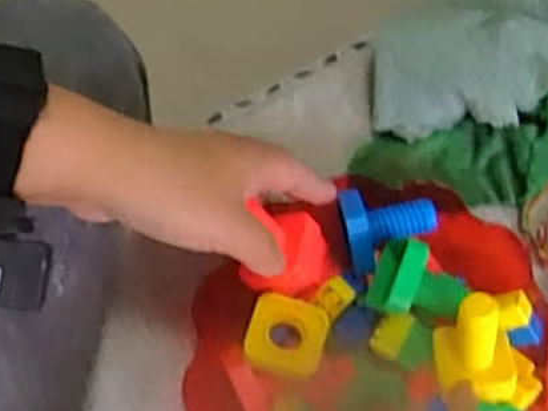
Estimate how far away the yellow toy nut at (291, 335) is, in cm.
47.7
